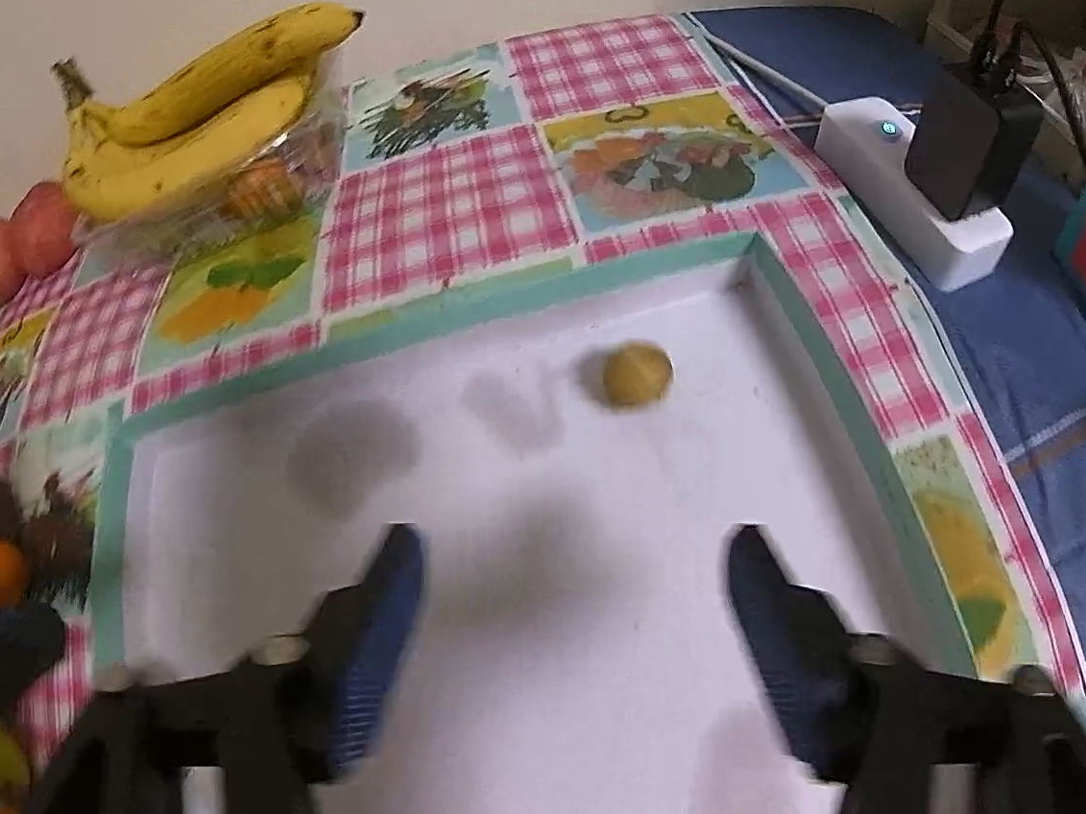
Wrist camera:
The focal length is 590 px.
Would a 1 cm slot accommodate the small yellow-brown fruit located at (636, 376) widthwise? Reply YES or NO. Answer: NO.
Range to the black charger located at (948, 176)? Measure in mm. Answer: 207 mm.
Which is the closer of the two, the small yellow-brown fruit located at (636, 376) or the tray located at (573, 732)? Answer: The tray.
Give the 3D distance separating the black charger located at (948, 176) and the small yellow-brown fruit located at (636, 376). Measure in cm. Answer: 16.7 cm.
